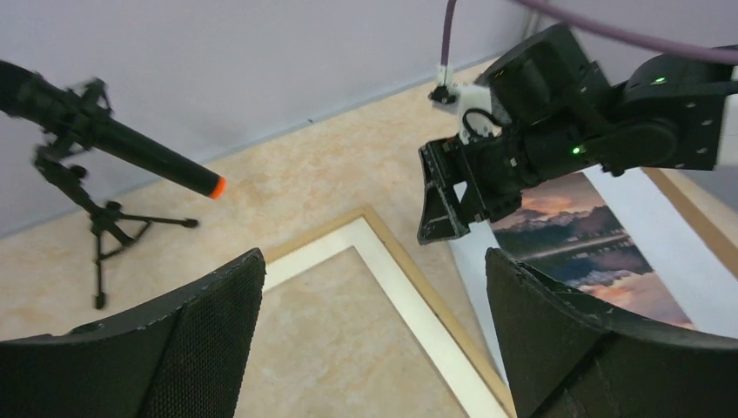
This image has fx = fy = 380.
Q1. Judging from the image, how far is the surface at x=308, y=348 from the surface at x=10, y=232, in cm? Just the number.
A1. 53.2

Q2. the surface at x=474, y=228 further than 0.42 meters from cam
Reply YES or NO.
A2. YES

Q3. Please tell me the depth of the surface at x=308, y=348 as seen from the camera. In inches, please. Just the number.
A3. 19.0

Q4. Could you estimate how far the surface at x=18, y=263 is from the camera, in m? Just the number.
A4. 0.564

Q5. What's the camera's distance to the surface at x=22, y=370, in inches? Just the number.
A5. 1.9

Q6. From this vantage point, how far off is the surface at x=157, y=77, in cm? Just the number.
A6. 55.1

